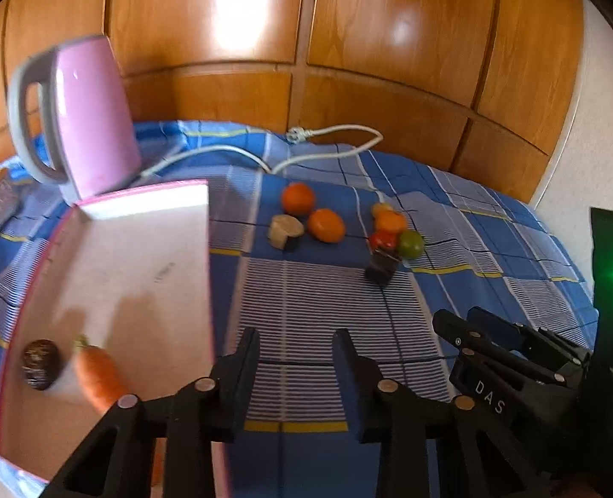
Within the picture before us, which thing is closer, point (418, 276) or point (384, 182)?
point (418, 276)

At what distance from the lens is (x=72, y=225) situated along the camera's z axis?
221mm

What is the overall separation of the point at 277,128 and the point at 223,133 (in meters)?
0.104

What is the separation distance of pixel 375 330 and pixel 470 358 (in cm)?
11.1

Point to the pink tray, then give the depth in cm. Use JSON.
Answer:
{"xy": [135, 267], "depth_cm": 20.9}

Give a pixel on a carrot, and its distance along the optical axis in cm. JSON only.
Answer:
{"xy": [98, 378], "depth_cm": 10.7}

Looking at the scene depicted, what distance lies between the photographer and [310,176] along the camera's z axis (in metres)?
0.381

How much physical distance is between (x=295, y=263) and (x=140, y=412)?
0.202m

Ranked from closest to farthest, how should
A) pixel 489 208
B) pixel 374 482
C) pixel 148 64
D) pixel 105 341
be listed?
pixel 374 482 < pixel 105 341 < pixel 148 64 < pixel 489 208

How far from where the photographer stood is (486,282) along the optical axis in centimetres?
28.0

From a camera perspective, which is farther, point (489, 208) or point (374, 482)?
point (489, 208)

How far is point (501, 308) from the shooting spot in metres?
0.249

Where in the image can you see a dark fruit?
[40, 363]

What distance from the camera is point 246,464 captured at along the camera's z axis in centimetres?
11.4

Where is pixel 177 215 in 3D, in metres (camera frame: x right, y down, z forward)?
(-0.144, -0.040, 0.269)

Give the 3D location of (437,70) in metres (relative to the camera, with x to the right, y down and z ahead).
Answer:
(0.269, -0.366, 0.392)

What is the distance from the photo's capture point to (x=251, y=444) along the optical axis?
0.408 feet

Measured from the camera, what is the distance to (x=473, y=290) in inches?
10.19

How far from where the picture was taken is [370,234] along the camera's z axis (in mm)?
310

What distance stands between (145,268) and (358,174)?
34.5 cm
